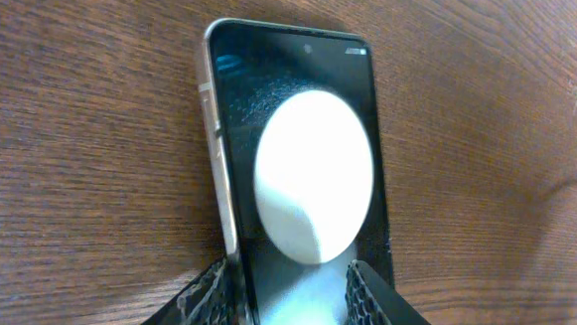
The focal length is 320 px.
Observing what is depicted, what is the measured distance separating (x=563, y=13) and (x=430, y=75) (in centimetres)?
14.9

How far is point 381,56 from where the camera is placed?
0.448ft

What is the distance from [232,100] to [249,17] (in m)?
0.034

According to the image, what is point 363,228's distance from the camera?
0.123 m

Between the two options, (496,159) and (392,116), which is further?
(496,159)

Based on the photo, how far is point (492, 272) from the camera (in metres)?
0.182

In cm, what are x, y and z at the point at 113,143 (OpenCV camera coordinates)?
(-4.9, -0.5, 9.1)

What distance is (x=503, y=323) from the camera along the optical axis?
0.190 m

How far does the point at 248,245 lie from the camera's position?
97 mm

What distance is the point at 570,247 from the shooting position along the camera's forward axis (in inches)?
9.09

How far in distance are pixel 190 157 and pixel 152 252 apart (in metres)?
0.030

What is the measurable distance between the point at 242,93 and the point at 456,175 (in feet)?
0.405

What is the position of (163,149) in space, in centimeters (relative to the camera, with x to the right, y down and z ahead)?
(-3.7, -0.4, 9.7)

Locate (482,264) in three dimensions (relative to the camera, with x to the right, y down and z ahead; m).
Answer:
(0.109, 0.058, 0.177)

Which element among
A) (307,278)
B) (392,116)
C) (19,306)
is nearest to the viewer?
(19,306)

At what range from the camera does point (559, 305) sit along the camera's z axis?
0.741ft

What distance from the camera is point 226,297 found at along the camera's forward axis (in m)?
0.085

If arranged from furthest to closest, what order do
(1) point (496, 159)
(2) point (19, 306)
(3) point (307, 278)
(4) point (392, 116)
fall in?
1. (1) point (496, 159)
2. (4) point (392, 116)
3. (3) point (307, 278)
4. (2) point (19, 306)

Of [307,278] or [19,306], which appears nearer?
[19,306]

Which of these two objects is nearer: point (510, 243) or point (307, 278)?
point (307, 278)

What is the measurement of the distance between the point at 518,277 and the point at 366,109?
0.542 feet

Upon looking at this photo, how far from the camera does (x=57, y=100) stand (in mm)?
85

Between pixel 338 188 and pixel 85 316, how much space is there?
0.279ft
